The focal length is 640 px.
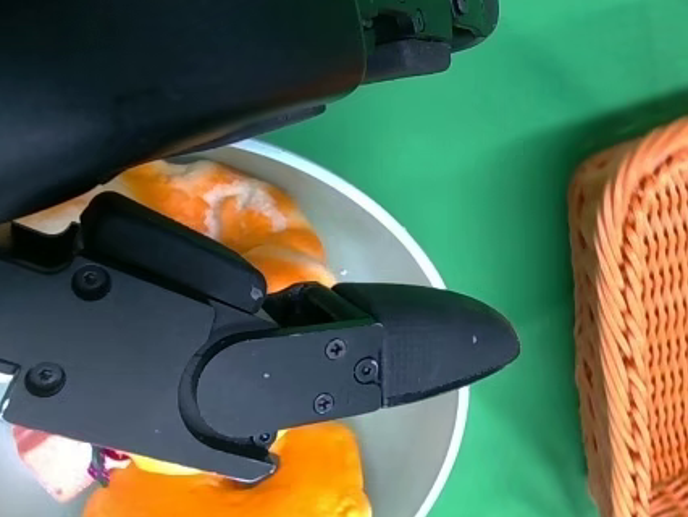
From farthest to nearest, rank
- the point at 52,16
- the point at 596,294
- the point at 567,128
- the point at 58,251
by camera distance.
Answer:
the point at 567,128 → the point at 596,294 → the point at 58,251 → the point at 52,16

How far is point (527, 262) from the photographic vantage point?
0.31m

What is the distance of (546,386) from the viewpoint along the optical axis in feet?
1.13

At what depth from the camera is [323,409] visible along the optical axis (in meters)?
0.11

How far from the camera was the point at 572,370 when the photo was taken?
13.55 inches

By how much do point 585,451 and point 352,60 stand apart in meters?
0.34

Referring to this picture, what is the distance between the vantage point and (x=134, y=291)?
10.0 cm

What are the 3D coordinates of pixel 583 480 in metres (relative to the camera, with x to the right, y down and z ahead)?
(0.147, 0.136, 0.377)

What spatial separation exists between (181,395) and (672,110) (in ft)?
0.93

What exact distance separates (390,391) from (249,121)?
5.7 centimetres

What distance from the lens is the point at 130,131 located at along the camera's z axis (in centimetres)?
7.1

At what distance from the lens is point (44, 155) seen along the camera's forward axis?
2.65 inches

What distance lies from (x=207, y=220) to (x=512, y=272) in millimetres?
167

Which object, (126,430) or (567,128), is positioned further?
(567,128)

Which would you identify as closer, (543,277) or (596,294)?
(596,294)

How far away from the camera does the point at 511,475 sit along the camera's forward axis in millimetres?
363

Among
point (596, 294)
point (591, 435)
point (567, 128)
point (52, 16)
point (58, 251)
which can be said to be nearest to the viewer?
point (52, 16)

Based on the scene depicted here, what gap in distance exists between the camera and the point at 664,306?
0.33 metres

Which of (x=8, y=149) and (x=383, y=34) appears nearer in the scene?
(x=8, y=149)

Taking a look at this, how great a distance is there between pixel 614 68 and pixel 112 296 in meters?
0.26

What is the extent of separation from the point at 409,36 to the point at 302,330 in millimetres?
75

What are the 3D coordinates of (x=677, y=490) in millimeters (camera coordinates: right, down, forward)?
(205, 143, 374)

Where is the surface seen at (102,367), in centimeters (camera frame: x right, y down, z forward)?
(-3.7, 1.7, 10.0)
